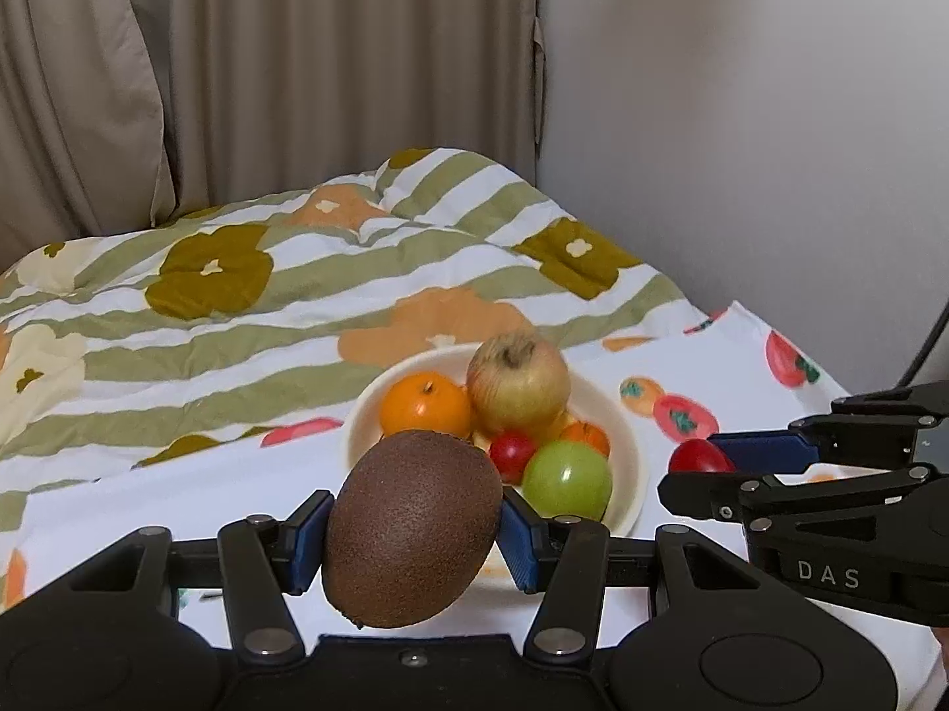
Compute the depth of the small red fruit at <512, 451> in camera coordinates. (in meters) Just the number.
0.31
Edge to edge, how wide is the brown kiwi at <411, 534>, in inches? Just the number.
2
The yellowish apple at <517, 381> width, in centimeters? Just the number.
7
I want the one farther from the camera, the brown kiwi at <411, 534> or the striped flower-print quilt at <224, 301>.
striped flower-print quilt
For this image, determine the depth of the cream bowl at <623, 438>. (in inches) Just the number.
12
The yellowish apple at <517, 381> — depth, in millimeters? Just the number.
306
